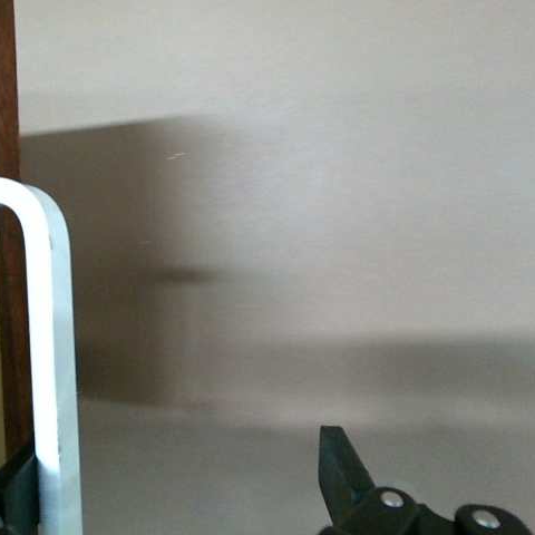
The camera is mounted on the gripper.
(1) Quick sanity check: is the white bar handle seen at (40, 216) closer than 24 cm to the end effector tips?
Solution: yes
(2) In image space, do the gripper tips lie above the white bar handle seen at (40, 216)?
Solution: no
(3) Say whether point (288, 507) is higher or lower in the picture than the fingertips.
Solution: lower
